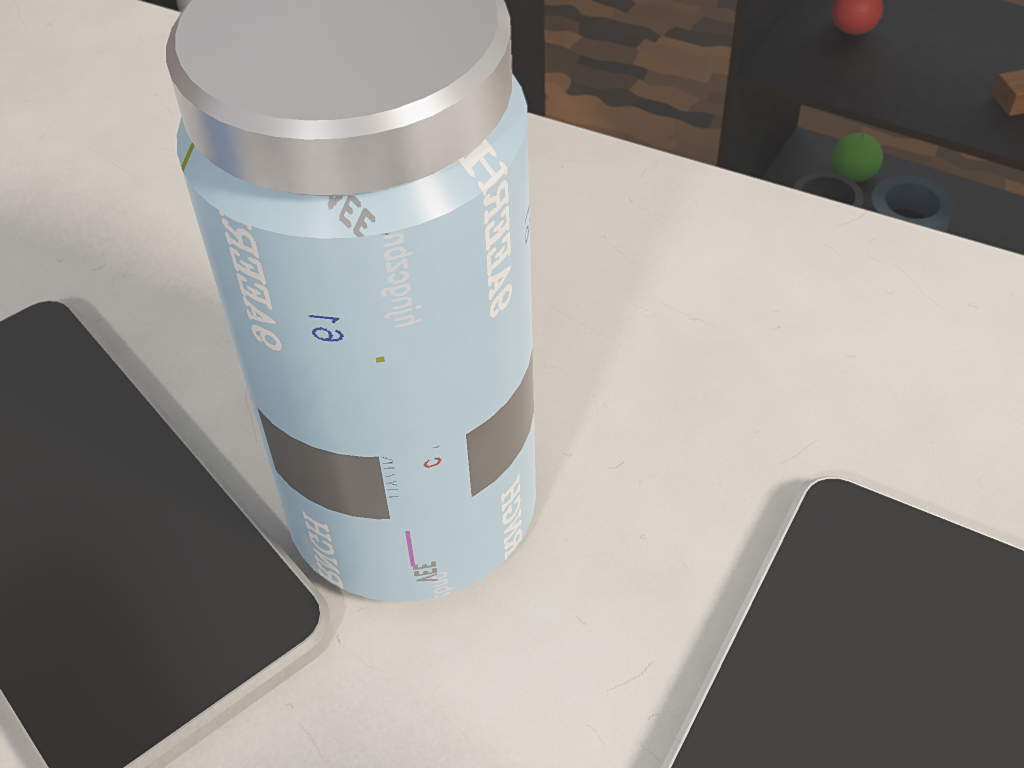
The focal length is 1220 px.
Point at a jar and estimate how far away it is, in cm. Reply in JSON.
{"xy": [372, 271], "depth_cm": 20.3}
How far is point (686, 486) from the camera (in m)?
0.310
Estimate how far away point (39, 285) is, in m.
0.365
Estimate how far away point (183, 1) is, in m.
1.648
